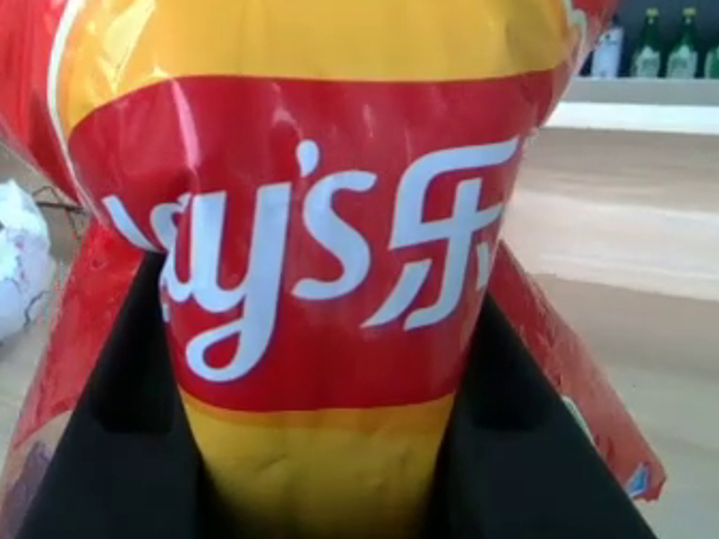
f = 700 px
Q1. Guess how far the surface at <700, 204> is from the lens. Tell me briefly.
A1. I'd say 0.623 metres.

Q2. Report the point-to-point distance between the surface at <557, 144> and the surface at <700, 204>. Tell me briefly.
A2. About 0.122 metres, straight-line.

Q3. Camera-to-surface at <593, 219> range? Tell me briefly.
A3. That's 0.657 metres.

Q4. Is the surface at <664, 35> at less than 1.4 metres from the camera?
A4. No

